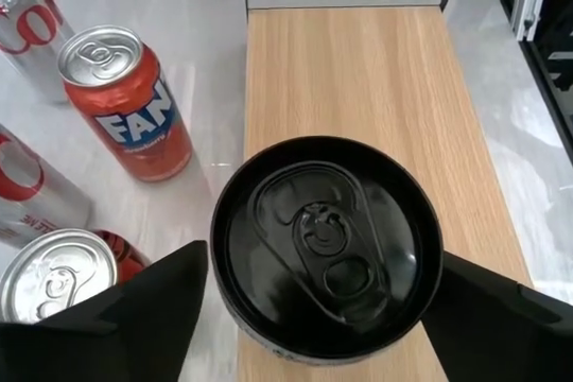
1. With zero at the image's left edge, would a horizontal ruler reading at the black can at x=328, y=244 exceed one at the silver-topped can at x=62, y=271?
yes
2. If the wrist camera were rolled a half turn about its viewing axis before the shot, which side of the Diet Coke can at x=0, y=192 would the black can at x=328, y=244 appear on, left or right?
left
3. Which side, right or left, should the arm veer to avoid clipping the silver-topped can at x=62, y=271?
right
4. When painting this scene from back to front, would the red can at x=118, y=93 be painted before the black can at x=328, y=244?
yes
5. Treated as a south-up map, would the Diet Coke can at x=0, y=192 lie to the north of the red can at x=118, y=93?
yes
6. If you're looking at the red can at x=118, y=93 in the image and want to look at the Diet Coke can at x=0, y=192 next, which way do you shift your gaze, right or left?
left
